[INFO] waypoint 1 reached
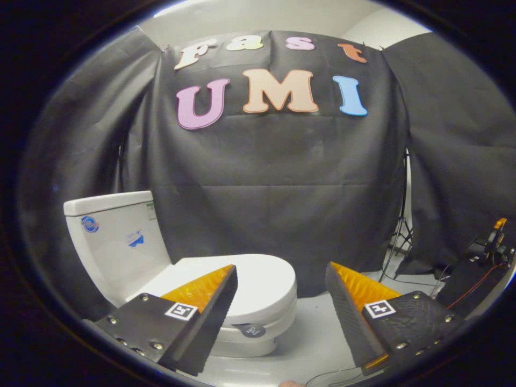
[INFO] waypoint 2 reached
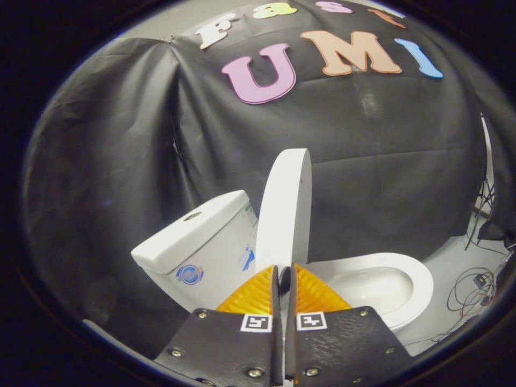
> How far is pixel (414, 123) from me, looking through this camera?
42.5 centimeters
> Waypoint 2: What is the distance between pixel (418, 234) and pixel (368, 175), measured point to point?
42.3 centimeters
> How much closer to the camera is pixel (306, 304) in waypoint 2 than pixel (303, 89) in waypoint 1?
66.4 centimeters
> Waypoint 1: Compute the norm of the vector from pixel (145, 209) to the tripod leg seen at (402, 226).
130.1 centimeters
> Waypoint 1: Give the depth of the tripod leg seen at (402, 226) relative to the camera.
78.3 centimeters
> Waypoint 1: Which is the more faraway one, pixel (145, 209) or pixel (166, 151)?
Pixel (166, 151)
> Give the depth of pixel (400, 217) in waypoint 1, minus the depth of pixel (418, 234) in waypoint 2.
22.4 centimeters
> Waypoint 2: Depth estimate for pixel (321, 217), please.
71.3 centimeters
